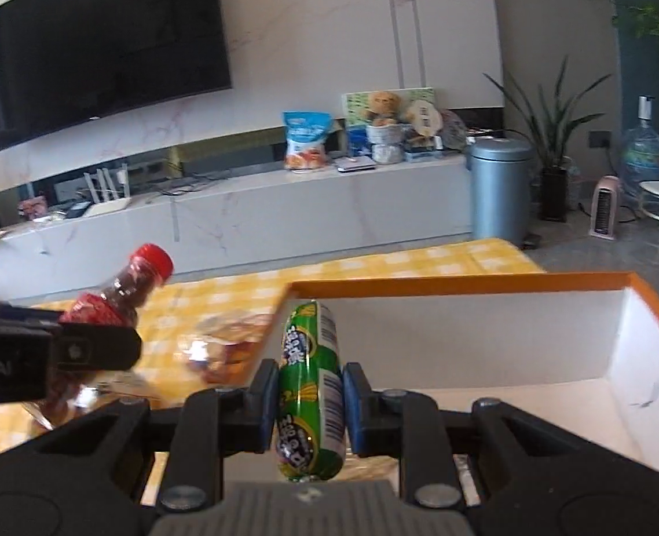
Range to the black television at (x=102, y=38)? roughly 1.42 metres
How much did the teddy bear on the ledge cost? The photo can't tell.
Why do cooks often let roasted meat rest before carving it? Resting helps the meat hold on to more of its juices when it is cut.
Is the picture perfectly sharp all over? No, it looks somewhat soft and grainy, with blur in places.
Judging by depth only, is the white console at (x=261, y=221) nearer to the viewer than the spot at pixel (x=460, y=258)? Yes or no? no
Given 2.6 metres, is the spot at pixel (x=610, y=218) nearer the camera than that? Yes or no? yes
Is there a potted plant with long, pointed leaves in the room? Yes, a plant with long, pointed leaves stands near the back wall.
